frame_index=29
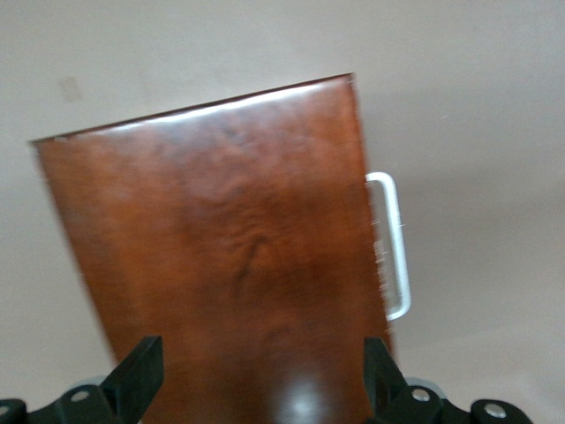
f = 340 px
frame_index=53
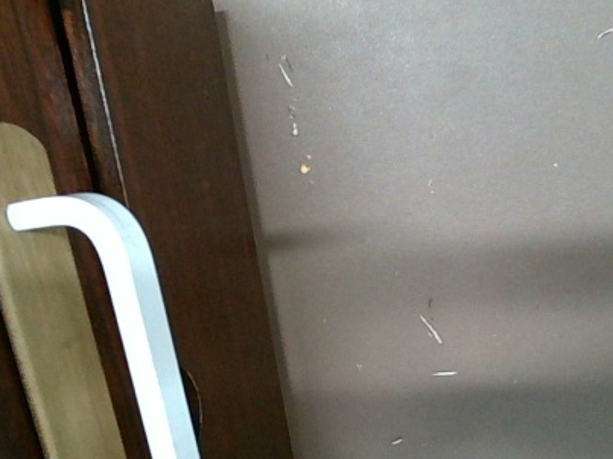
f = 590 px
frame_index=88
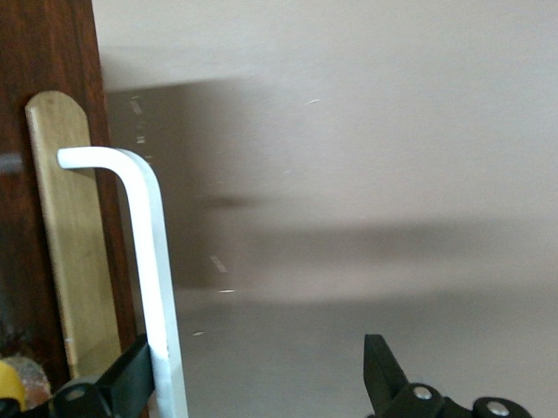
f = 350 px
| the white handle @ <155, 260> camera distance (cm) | 13.1 |
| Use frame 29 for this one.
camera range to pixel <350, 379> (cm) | 33.3 |
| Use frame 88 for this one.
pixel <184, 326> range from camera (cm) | 29.9 |
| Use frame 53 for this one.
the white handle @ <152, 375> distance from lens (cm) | 14.9 |
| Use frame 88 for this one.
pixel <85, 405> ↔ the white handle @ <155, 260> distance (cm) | 4.9 |
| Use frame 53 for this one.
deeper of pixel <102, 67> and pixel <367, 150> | pixel <367, 150> |
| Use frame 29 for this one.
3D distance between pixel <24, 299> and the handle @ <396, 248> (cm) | 56.7 |
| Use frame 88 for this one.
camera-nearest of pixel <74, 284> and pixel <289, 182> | pixel <74, 284> |
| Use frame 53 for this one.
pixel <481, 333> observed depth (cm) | 27.9 |
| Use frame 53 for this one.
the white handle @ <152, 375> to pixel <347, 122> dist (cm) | 17.0 |
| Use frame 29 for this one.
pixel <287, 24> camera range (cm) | 44.5 |
